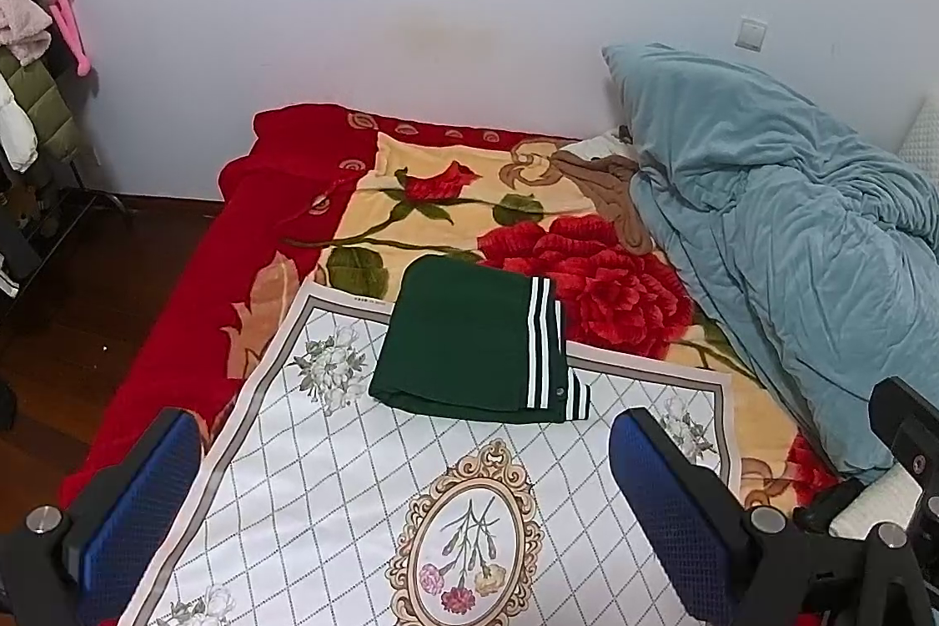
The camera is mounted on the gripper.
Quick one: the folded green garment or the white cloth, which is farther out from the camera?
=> folded green garment
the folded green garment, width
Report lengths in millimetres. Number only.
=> 322
